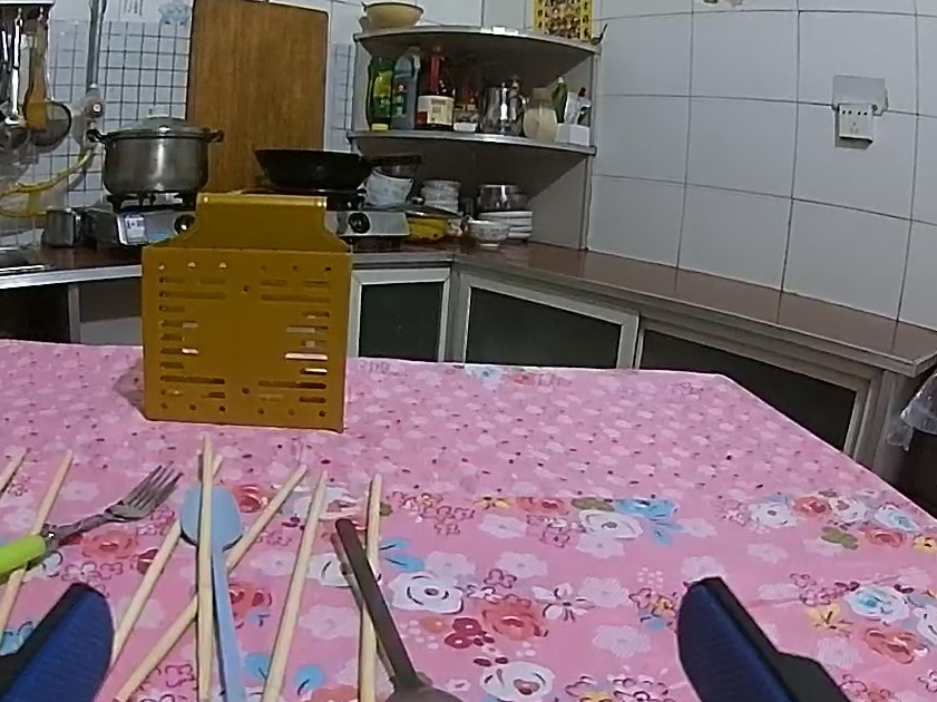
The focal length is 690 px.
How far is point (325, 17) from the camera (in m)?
1.87
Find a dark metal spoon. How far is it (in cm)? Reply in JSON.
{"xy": [407, 672], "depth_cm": 24.7}
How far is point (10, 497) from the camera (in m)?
0.35
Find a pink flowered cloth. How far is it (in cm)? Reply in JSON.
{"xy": [612, 543], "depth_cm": 35.9}
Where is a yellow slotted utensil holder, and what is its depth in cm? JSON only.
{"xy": [244, 338], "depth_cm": 48.3}
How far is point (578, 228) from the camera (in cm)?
202.7
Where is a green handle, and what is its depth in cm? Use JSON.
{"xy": [6, 557], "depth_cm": 27.8}
